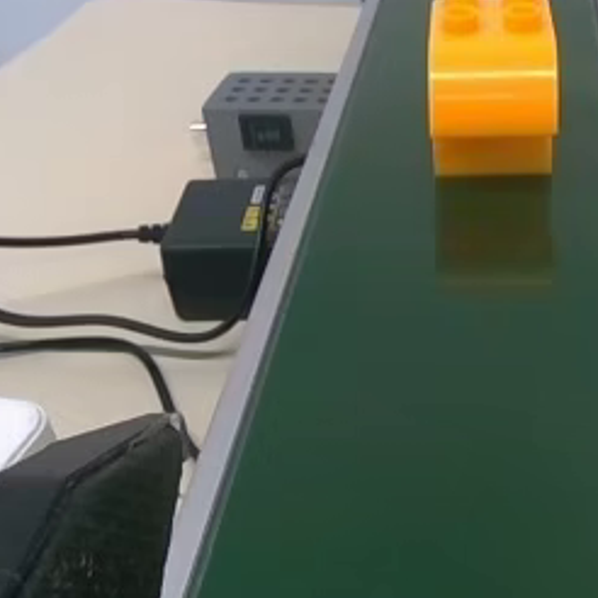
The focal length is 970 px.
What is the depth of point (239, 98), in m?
0.41
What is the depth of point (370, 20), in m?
0.37
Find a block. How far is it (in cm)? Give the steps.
Position in the image: (494, 79)
Opposite edges: (429, 80), (560, 80)
Span in pixels = 560 - 429 = 131 px
Physical span ~ 3.2 cm
Distance = focal length * physical span / span in pixels = 970 * 3.2 / 131 = 23.7 cm
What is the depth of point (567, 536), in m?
0.16
